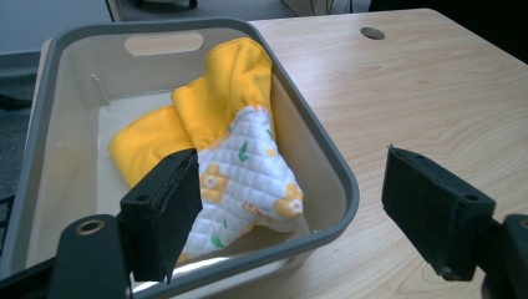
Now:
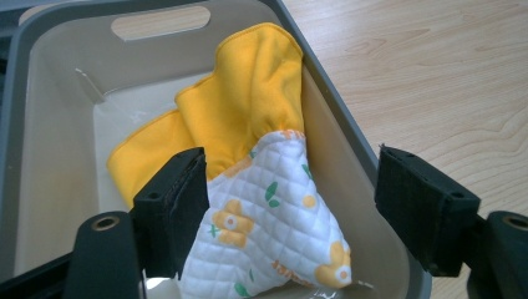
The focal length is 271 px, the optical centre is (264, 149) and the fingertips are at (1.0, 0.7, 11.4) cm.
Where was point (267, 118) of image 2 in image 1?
[241, 97]
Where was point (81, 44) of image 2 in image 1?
[99, 55]
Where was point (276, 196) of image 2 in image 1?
[246, 152]
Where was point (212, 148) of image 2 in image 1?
[198, 129]
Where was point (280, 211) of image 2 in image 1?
[249, 162]
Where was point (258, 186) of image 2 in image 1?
[233, 149]
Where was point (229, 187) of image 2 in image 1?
[211, 156]
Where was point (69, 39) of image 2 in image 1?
[90, 50]
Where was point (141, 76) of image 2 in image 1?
[143, 86]
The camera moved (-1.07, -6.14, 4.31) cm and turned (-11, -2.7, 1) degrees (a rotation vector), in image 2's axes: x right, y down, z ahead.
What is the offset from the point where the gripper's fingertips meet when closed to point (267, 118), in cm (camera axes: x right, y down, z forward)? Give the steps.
In image 1: (241, 97)
Lens distortion: small
Corrected for the turn = (241, 97) rotated by (11, 2.7, -1) degrees = (251, 41)
Shift in y = 41 − 118 = -77 px
Pixels from centre = 41 − 149 = -108 px
Depth = (focal length × move down − pixels from centre × move ahead) / shift = (271 × (-6.14) − (-108) × 4.31) / (-77) = (-1663.94 − (-465.48)) / (-77) = -1198.46 / (-77) = 15.6 cm
Right of the camera = (x − centre x) × depth / focal length = (267 − 264) × 15.6 / 271 = 0.2 cm
Down from the camera = (y − centre y) × depth / focal length = (118 − 149) × 15.6 / 271 = -1.8 cm
From the fingertips = (right, down, depth) − fingertips = (0.2, -1.8, 15.6) − (1.0, 0.7, 11.4) = (-0.8, -2.5, 4.2) cm
Between the fingers? no
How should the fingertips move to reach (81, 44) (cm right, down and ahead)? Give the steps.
In image 1: (99, 55)
Lens distortion: small
Corrected for the turn = (99, 55) rotated by (11, 2.7, -1) degrees = (100, -1)
Shift in y = -1 − 44 = -45 px
Pixels from centre = -1 − 149 = -150 px
Depth = (focal length × move down − pixels from centre × move ahead) / shift = (271 × (-6.14) − (-150) × 4.31) / (-45) = (-1663.94 − (-646.5)) / (-45) = -1017.44 / (-45) = 22.6 cm
Right of the camera ≈ -15.4 cm
Down from the camera ≈ -8.9 cm
From the fingertips = (right, down, depth) − fingertips = (-15.4, -8.9, 22.6) − (1.0, 0.7, 11.4) = (-16.4, -9.6, 11.2) cm
Between the fingers? no
